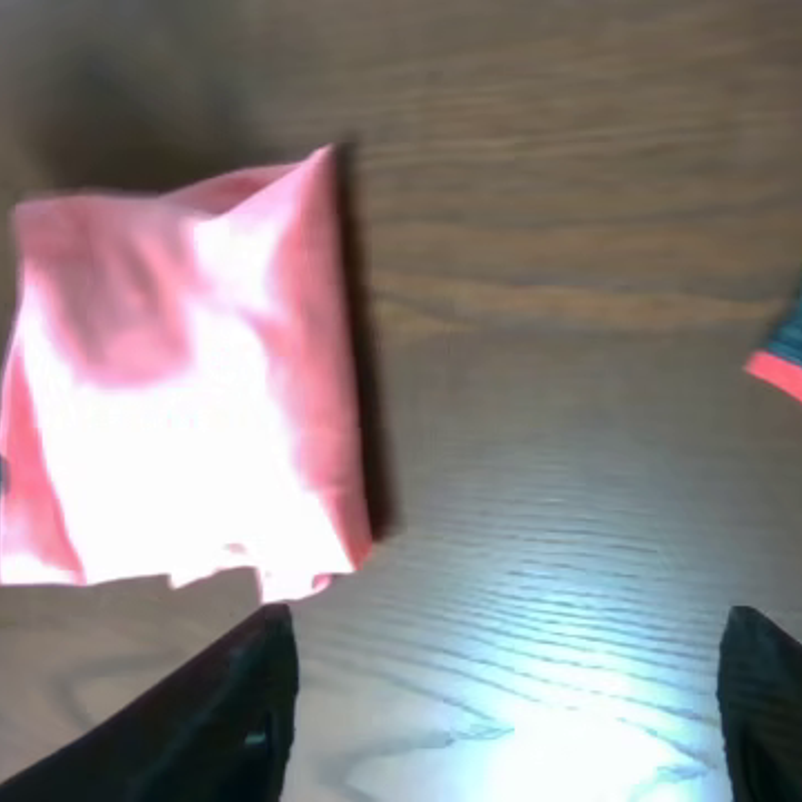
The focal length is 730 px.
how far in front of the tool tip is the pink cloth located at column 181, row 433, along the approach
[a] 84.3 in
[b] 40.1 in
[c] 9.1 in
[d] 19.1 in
[c]
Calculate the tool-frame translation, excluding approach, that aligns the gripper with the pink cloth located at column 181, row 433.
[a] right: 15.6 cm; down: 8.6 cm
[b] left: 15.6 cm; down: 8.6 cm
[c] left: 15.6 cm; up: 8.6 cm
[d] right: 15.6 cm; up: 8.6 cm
[b]
